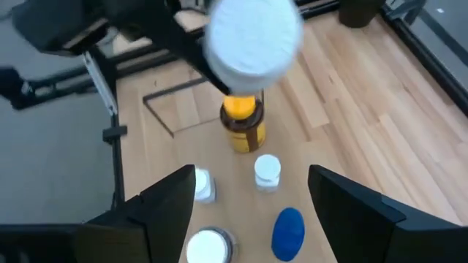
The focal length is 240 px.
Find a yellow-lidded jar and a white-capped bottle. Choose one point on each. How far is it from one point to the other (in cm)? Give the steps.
Yellow-lidded jar: pixel (243, 110), depth ~ 35.1 cm
White-capped bottle: pixel (267, 163), depth ~ 36.7 cm
Offset in the image plane ~ 8.8 cm
Depth offset = 36.7 - 35.1 = 1.6 cm
Total distance = sqrt(offset in the image plane**2 + depth offset**2) = sqrt(8.8**2 + 1.6**2) = 8.9 cm
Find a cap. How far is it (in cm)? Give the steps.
Location: (207, 245)
Opposite edges: (187, 246), (227, 246)
Size in the image = 227 - 187 = 40 px
True size ~ 5.0 cm
Distance = focal length * true size / size in the image = 240 * 5.0 / 40 = 30.0 cm
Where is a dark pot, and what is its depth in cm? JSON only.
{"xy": [358, 11], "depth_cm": 56.6}
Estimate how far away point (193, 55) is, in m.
0.15
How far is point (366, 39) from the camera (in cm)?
59.5
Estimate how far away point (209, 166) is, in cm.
46.7
